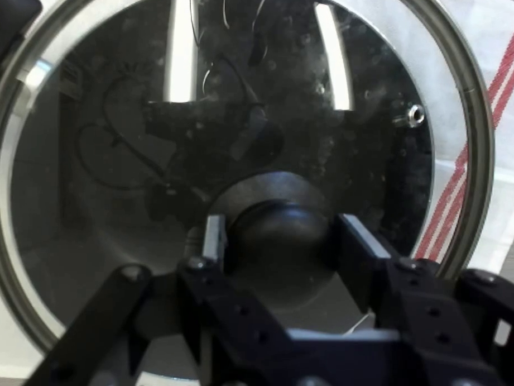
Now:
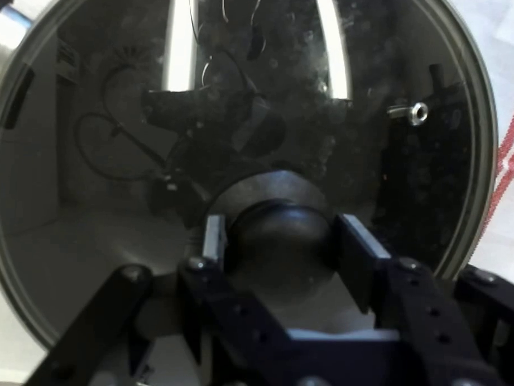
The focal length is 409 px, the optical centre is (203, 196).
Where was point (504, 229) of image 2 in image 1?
hidden
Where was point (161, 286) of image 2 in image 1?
on the gripper
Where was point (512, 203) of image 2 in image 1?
hidden
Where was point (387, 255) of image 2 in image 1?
on the gripper
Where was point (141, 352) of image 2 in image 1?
on the gripper
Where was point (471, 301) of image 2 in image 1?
on the gripper
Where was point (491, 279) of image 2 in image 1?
on the gripper
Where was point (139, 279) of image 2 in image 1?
on the gripper
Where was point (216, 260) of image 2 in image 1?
on the gripper
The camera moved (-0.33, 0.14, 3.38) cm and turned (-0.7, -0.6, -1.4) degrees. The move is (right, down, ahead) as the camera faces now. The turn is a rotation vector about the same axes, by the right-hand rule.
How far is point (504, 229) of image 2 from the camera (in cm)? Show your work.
Same point in image 1: hidden, so can't triangulate
Depth ≈ 35.4 cm
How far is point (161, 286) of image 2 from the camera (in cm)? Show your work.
Same point in image 1: it moves with the camera, so can't triangulate
Depth ≈ 11.9 cm
